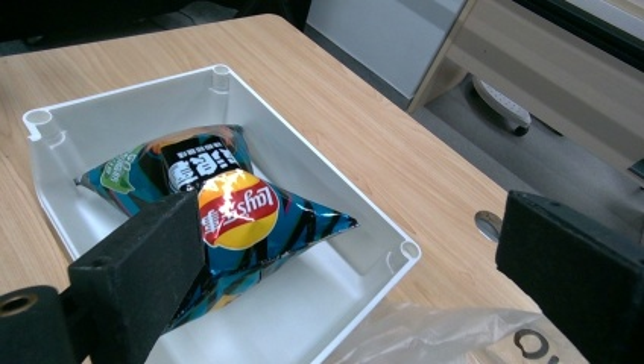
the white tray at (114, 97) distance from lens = 302 millimetres.
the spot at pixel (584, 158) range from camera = 1782 millimetres.
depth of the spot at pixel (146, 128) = 347 millimetres.
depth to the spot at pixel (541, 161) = 1650 millimetres.
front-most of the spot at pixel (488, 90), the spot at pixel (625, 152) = The spot at pixel (625, 152).
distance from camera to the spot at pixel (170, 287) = 77 millimetres.
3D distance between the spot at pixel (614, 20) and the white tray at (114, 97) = 1360 millimetres.
